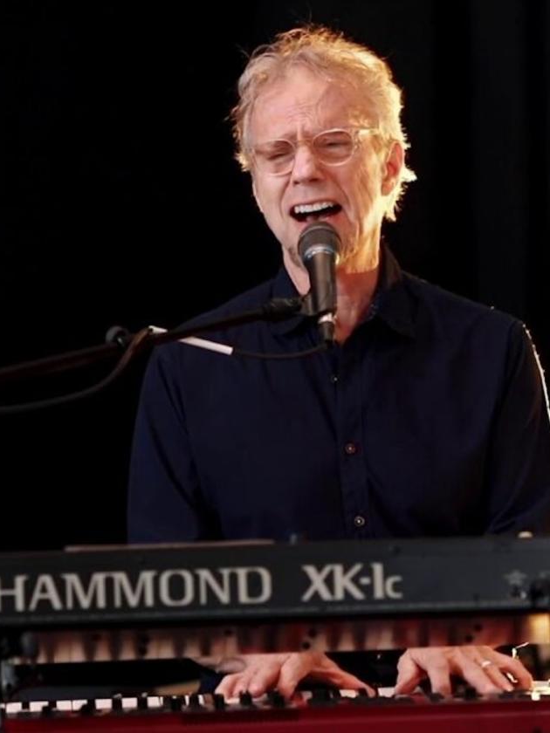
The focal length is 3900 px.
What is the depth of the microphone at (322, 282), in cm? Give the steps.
Opposite edges: (324, 222), (324, 342)
True size across the view ≈ 18.2 cm
Size in pixels = 342 − 222 = 120 px
Depth = focal length × true size / size in pixels = 3900 × 18.2 / 120 = 591.5 cm
